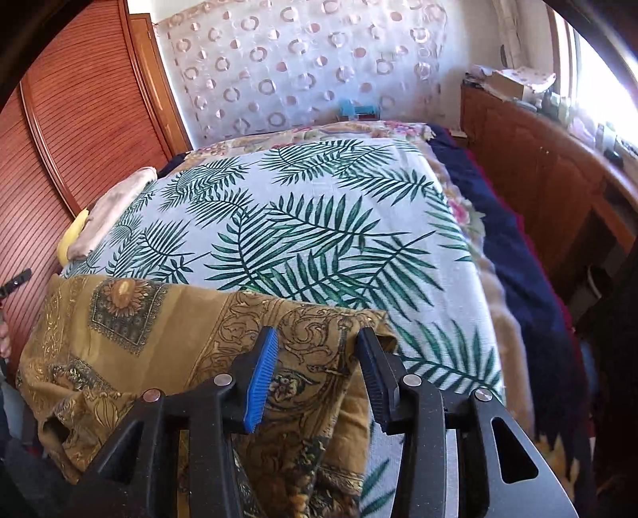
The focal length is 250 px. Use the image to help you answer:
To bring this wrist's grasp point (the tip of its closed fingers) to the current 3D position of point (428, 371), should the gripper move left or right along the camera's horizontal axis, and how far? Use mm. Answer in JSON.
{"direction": "right", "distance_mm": 61}

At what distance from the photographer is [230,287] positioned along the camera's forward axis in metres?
0.190

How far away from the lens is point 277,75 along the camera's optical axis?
4.828 feet

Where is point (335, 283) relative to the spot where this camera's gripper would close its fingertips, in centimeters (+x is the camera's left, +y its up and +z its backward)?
(-1.1, 2.8, -4.8)

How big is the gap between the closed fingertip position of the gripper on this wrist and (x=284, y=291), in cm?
6.1

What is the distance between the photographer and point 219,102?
1.642 metres

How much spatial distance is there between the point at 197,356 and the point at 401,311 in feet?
0.426

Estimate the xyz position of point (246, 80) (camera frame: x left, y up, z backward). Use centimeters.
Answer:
(58.1, 155.9, -149.7)

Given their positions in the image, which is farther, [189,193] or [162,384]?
[189,193]

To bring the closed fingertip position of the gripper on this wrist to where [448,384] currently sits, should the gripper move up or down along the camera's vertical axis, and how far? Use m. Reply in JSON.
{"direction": "down", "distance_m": 0.026}

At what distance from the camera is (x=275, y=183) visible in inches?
11.56

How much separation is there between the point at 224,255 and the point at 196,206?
0.133 metres

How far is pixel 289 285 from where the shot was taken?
0.184m

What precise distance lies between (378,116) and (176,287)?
1.904 metres

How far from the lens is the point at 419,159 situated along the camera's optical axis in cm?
28.2

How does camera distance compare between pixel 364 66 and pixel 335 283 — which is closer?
pixel 335 283

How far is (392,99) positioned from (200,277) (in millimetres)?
2031

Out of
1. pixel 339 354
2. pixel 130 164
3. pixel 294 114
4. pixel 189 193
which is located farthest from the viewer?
pixel 294 114

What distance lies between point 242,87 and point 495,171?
2.014 meters

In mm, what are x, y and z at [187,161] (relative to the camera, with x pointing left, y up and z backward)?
(697, 589, -1094)

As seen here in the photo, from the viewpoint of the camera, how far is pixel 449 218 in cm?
20.2

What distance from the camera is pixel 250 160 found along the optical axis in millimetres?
364

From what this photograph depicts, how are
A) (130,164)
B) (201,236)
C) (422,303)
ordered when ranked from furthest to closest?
(130,164) > (201,236) > (422,303)

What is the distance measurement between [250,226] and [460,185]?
692 mm

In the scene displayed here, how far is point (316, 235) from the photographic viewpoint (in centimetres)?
21.6

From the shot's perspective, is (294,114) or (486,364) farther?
(294,114)

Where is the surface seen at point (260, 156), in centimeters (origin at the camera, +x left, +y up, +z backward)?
(9.4, 19.0, -36.7)
